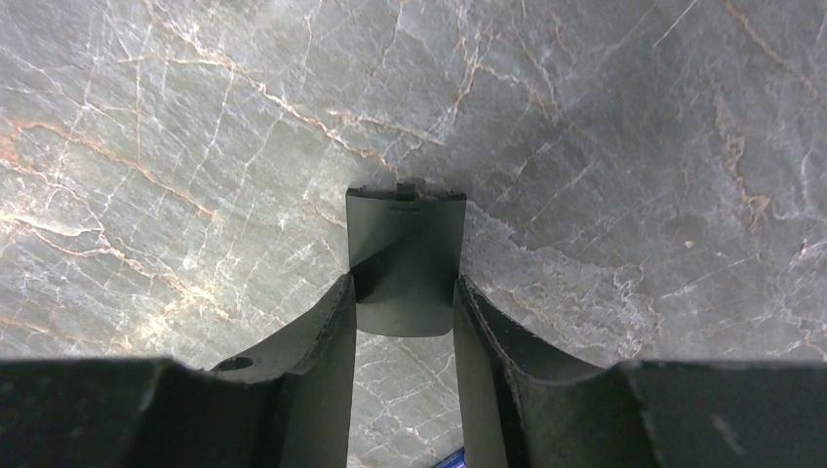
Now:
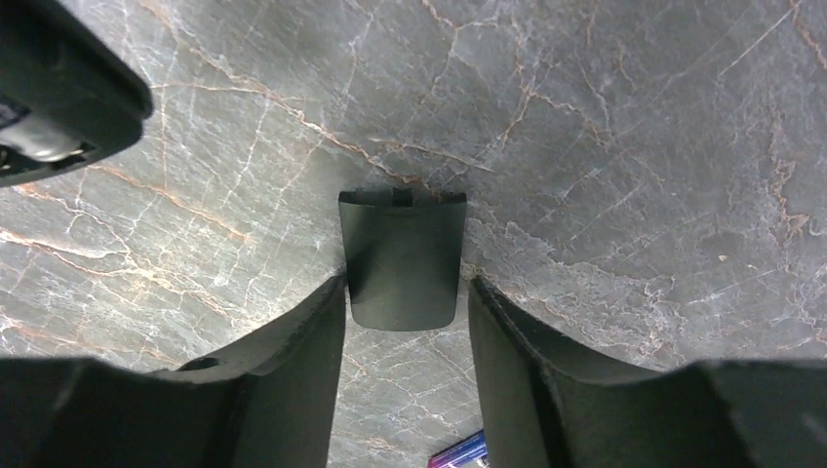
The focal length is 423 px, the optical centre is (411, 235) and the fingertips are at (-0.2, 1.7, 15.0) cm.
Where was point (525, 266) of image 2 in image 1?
[487, 251]
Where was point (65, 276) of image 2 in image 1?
[42, 256]
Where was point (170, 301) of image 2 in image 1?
[140, 285]
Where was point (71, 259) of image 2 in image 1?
[48, 237]
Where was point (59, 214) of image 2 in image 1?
[39, 188]
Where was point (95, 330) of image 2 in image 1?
[67, 317]
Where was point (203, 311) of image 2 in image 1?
[172, 297]
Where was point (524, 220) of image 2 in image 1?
[482, 199]
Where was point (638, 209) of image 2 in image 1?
[594, 187]
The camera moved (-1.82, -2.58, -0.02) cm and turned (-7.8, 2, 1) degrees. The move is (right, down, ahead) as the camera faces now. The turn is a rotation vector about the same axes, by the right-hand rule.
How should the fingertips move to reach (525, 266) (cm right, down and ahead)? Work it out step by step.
Same point in image 1: (487, 251)
Lens distortion: small
Without the rotation = (487, 251) rotated by (7.8, -2, -1) degrees = (472, 192)
Shift in y = 192 - 266 = -74 px
Pixels from centre = 192 - 235 = -43 px
Depth = (focal length * move down - pixels from centre * move ahead) / shift = (423 * (-2.58) - (-43) * (-0.02)) / (-74) = (-1091.34 - 0.86) / (-74) = -1092.2 / (-74) = 14.8 cm
Right of the camera = (x - centre x) * depth / focal length = (525 - 411) * 14.8 / 423 = 4.0 cm
Down from the camera = (y - centre y) * depth / focal length = (266 - 235) * 14.8 / 423 = 1.1 cm
From the fingertips = (right, down, depth) - fingertips = (4.0, 1.1, 14.8) - (-0.2, 1.7, 15.0) = (4.2, -0.6, -0.2) cm
Between the fingers? maybe
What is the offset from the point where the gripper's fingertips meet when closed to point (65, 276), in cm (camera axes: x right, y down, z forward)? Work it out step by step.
Same point in image 1: (42, 256)
Lens distortion: small
Without the rotation = (42, 256) rotated by (7.8, -2, -1) degrees = (15, 205)
Shift in y = 205 - 276 = -71 px
Pixels from centre = 205 - 235 = -30 px
Depth = (focal length * move down - pixels from centre * move ahead) / shift = (423 * (-2.58) - (-30) * (-0.02)) / (-71) = (-1091.34 - 0.6) / (-71) = -1091.94 / (-71) = 15.4 cm
Right of the camera = (x - centre x) * depth / focal length = (65 - 411) * 15.4 / 423 = -12.6 cm
Down from the camera = (y - centre y) * depth / focal length = (276 - 235) * 15.4 / 423 = 1.5 cm
From the fingertips = (right, down, depth) - fingertips = (-12.6, 1.5, 15.4) - (-0.2, 1.7, 15.0) = (-12.4, -0.2, 0.4) cm
Between the fingers? no
